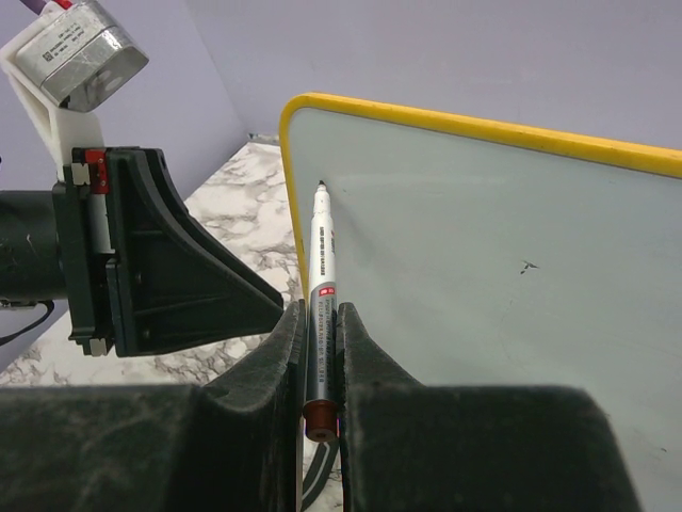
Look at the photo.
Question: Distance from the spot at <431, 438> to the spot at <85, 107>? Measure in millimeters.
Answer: 216 millimeters.

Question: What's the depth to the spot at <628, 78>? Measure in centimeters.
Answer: 41.1 centimeters.

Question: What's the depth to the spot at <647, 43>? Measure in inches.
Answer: 15.0 inches.

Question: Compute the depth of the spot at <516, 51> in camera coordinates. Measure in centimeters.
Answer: 44.7 centimeters.

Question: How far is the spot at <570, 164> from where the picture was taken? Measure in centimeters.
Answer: 13.0 centimeters.

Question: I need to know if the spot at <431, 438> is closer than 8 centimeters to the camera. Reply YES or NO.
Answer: YES.

